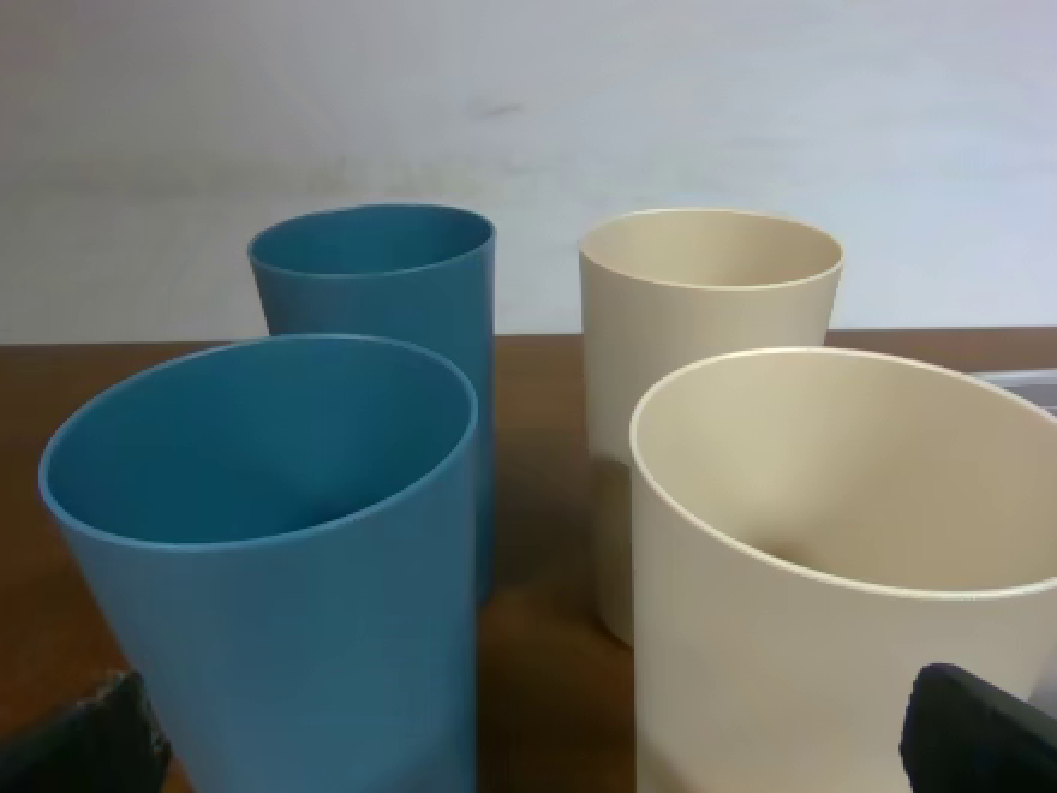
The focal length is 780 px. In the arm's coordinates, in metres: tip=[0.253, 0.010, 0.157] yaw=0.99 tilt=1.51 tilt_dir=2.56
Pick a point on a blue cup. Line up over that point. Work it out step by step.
Blue cup: pixel (289, 577)
Where the gripper would land: below the image
Error right in the image ~ -0.041 m
Error up in the image ~ 0.037 m
Image right, in the arm's axes = (cos(yaw), sin(yaw)) = (cos(0.99), sin(0.99)) = (0.549, 0.836)
Image up, in the arm's axes = (-sin(yaw), cos(yaw)) = (-0.836, 0.549)
Move = error right * image right + error up * image up = -0.041 * (0.549, 0.836) + 0.037 * (-0.836, 0.549) = (-0.053, -0.014) m
New position = tip + move = (0.253, 0.010) + (-0.053, -0.014) = (0.200, -0.004) m
Length of the move = sqrt((-0.053)**2 + (-0.014)**2) = 0.055 m
Lined up before moving (within 0.02 m)? 0.055 >= 0.02, so no
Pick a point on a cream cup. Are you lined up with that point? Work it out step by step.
Cream cup: pixel (863, 599)
Where the gripper would land: below the image
Error right in the image ~ 0.048 m
Error up in the image ~ 0.021 m
Image right, in the arm's axes = (cos(yaw), sin(yaw)) = (cos(0.99), sin(0.99)) = (0.549, 0.836)
Image up, in the arm's axes = (-sin(yaw), cos(yaw)) = (-0.836, 0.549)
Move = error right * image right + error up * image up = 0.048 * (0.549, 0.836) + 0.021 * (-0.836, 0.549) = (0.009, 0.052) m
New position = tip + move = (0.253, 0.010) + (0.009, 0.052) = (0.262, 0.062) m
Length of the move = sqrt(0.009**2 + 0.052**2) = 0.053 m
Lined up (within 0.02 m)? 0.053 >= 0.02, so no
